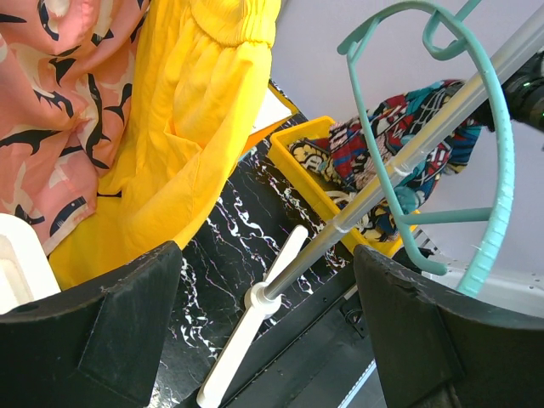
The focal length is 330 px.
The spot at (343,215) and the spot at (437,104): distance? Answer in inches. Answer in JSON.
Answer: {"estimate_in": 12.1}
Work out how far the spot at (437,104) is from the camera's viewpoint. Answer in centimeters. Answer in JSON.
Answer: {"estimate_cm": 53.7}
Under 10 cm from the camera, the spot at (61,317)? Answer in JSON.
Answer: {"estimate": true}
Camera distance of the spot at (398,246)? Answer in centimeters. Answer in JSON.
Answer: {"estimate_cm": 72.9}
